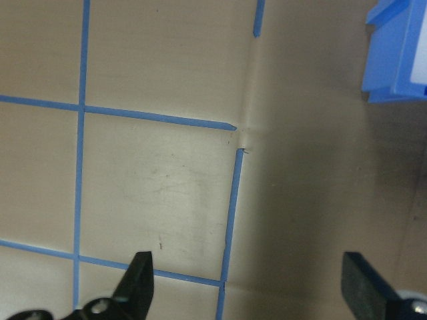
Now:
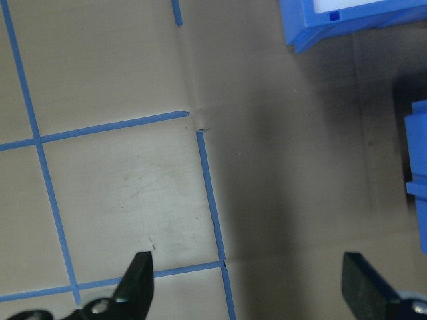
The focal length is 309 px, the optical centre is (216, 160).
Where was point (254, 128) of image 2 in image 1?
[298, 164]
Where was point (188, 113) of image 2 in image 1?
[235, 128]
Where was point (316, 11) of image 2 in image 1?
[411, 80]
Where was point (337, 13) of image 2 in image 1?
out of view
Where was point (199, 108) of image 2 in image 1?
[247, 126]
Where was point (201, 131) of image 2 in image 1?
[242, 150]
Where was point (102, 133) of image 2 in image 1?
[144, 121]
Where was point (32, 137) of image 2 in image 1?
[77, 103]
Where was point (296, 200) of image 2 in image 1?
[316, 249]
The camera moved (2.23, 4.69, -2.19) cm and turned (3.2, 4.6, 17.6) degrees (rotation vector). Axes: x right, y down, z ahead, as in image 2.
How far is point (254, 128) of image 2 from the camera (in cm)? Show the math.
In image 1: (298, 164)
Lens distortion: small
With the camera's turn undone = (298, 164) rotated by (-3.2, -4.6, -17.6) degrees = (272, 160)
Parallax in y = 160 - 128 = 32 px
Pixels from centre = 160 - 160 = 0 px
Depth = (focal length * move down - pixels from centre * move ahead) / parallax = (309 * 4.69 - 0 * (-2.19)) / 32 = (1449.21 - 0) / 32 = 1449.21 / 32 = 45.3 cm
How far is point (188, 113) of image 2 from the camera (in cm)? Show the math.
In image 1: (235, 128)
Lens distortion: small
With the camera's turn undone = (235, 128) rotated by (-3.2, -4.6, -17.6) degrees = (203, 145)
Parallax in y = 145 - 113 = 32 px
Pixels from centre = 145 - 160 = -15 px
Depth = (focal length * move down - pixels from centre * move ahead) / parallax = (309 * 4.69 - (-15) * (-2.19)) / 32 = (1449.21 - 32.85) / 32 = 1416.36 / 32 = 44.3 cm
